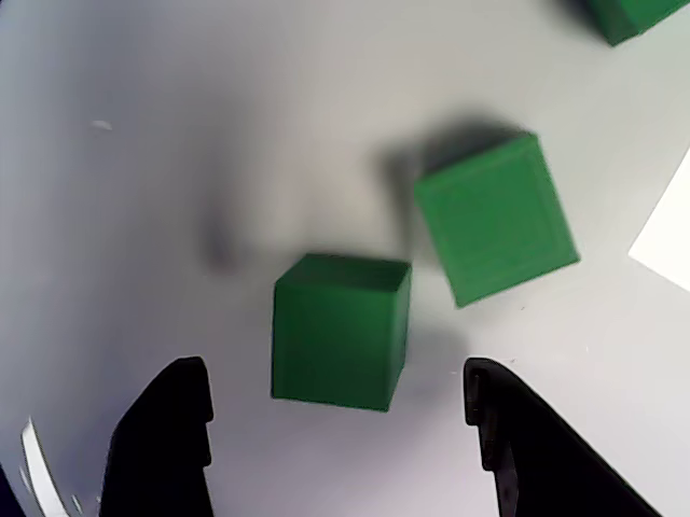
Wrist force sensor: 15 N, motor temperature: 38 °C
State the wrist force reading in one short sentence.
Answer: The wrist force reading is 15 N.
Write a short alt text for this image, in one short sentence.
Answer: Robot gripper reaching toward green blocks on a pale surface.
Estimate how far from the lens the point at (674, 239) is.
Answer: I'd say 0.111 m.
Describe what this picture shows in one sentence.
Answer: Two black gripper fingers are positioned above a pale surface with green blocks on it, and a white flat item is partly visible at the right edge.
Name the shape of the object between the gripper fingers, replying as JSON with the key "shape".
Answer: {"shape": "cube"}
